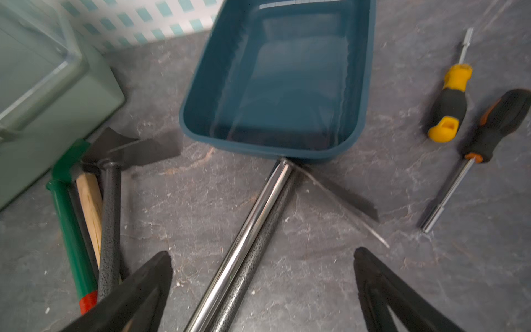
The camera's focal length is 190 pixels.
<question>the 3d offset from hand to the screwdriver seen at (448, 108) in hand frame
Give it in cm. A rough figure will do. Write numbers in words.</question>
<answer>right twenty-three centimetres, then up four centimetres, then forward seventeen centimetres</answer>
